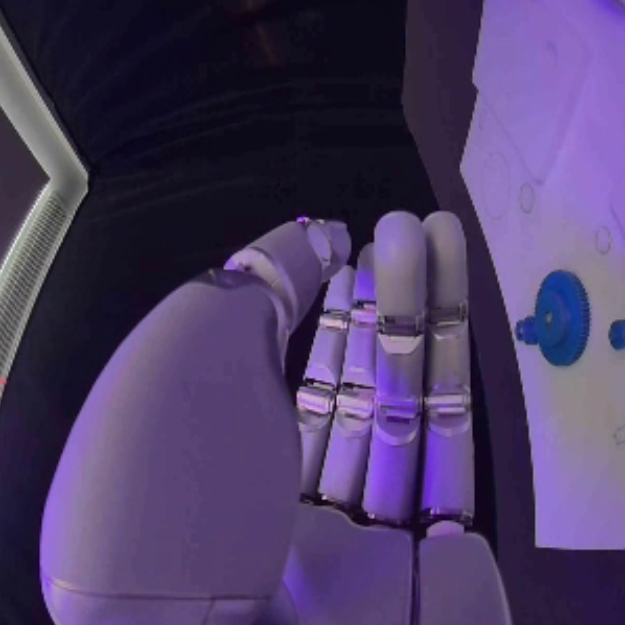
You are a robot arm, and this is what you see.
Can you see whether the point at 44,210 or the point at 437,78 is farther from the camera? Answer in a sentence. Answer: The point at 44,210 is the farther one.
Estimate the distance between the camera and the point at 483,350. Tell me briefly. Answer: Around 36.9 centimeters.
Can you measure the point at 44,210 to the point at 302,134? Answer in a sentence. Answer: It's about 156.1 centimeters.
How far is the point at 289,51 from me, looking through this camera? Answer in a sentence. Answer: The point at 289,51 sits about 100.9 centimeters away.
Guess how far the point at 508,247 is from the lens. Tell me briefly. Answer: Somewhere near 28.5 centimeters.
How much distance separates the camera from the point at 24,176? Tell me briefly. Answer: Roughly 104.5 centimeters from the viewpoint.
